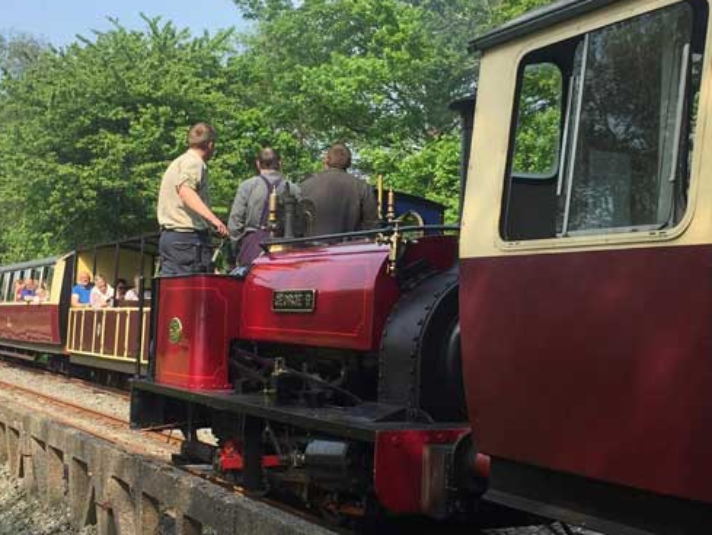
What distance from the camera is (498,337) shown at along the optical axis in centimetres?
368

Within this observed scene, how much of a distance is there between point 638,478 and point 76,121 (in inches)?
1033

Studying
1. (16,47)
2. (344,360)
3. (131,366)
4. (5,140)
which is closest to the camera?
(344,360)

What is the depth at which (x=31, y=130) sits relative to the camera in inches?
1126

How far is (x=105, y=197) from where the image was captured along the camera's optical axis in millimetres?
27560

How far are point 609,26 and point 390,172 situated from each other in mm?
16150

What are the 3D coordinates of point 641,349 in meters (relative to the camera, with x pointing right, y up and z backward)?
(0.87, -0.25, -3.01)

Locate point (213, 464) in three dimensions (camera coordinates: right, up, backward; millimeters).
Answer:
(-973, -1342, -6915)

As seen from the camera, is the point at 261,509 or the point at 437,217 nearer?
the point at 261,509

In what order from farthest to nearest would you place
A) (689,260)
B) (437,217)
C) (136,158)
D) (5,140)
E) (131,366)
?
(5,140)
(136,158)
(131,366)
(437,217)
(689,260)

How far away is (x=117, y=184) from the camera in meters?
26.7

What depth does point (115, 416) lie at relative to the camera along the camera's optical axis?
498 inches

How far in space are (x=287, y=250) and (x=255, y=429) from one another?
3.75 feet

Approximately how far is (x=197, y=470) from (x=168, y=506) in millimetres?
2680

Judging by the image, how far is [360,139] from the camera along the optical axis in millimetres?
21730

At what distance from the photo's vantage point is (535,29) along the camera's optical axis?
3.73 m

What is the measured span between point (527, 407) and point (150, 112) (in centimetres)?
2492

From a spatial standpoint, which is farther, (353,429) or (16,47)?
(16,47)

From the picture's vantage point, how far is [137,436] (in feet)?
33.8

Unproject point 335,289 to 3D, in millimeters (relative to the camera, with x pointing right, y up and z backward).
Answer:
(-112, -121, -5574)

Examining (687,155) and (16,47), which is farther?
(16,47)

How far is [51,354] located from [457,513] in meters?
18.6

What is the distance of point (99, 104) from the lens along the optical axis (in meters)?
27.6
